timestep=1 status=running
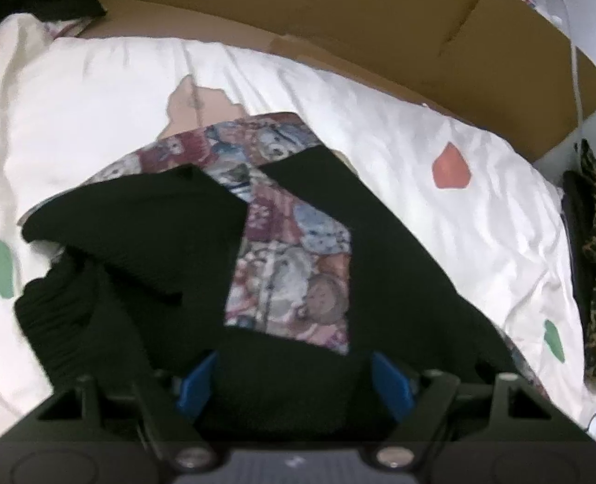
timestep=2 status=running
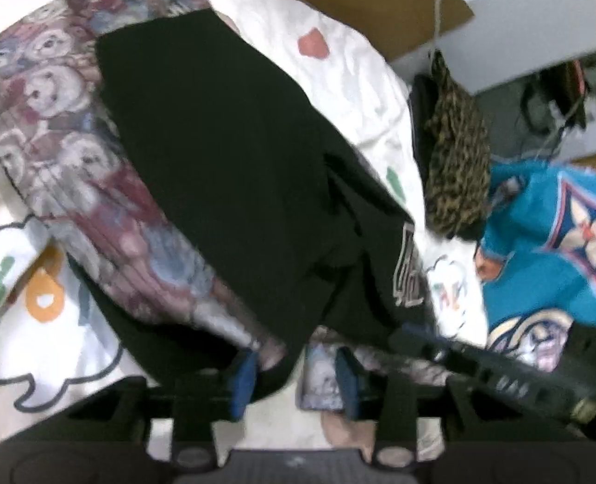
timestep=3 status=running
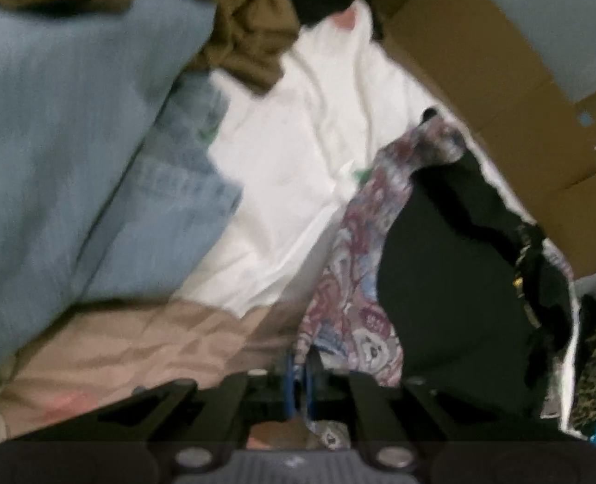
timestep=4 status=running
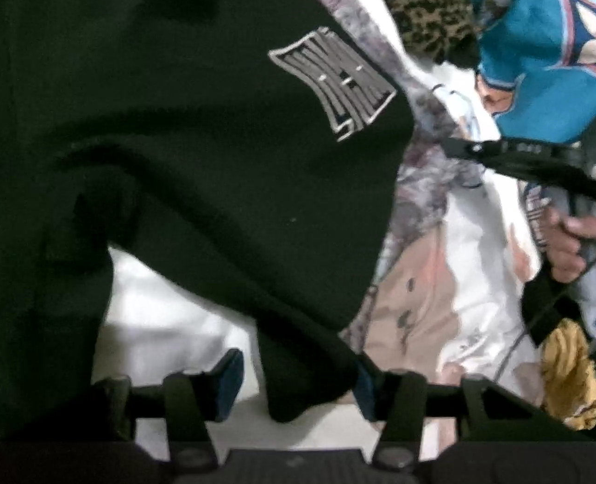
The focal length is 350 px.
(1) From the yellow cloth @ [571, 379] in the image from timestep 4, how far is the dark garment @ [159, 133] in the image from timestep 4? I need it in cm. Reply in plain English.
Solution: roughly 59.0 cm
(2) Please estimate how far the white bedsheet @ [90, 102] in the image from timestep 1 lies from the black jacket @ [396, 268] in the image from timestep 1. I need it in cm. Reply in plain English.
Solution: Around 29.5 cm.
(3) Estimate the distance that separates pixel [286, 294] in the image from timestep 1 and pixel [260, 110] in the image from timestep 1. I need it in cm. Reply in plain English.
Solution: Roughly 20.6 cm in a straight line.
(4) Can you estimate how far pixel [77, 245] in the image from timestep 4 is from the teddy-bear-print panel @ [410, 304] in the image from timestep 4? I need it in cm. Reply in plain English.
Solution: Looks like 21.4 cm.
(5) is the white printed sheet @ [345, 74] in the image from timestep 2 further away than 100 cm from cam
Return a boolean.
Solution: False
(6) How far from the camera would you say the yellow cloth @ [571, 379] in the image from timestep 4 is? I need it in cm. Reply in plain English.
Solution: Somewhere near 36.8 cm.
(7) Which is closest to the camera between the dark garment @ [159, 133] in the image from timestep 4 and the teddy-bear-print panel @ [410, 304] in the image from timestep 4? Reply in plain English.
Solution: That would be the dark garment.
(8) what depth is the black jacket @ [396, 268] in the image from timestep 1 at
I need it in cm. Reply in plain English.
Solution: That's 21.3 cm.
